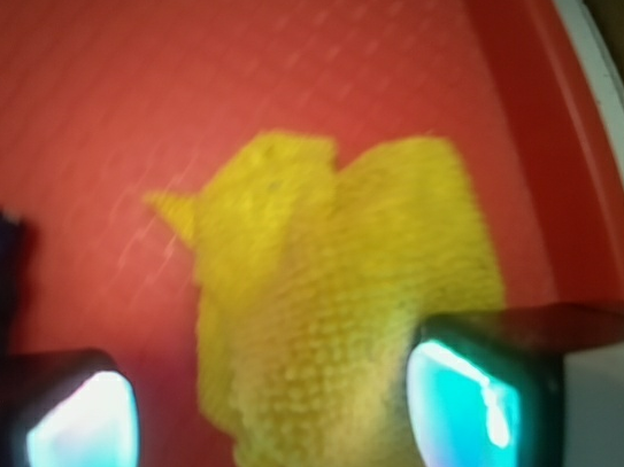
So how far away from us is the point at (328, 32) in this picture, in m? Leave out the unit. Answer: 0.098
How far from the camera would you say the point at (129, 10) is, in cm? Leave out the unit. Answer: 8.9
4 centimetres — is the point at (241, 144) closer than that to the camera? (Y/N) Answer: N
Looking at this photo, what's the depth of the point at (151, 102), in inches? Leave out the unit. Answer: 3.4
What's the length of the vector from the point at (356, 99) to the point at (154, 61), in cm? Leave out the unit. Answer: 5.1
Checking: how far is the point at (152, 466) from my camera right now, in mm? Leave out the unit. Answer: 78
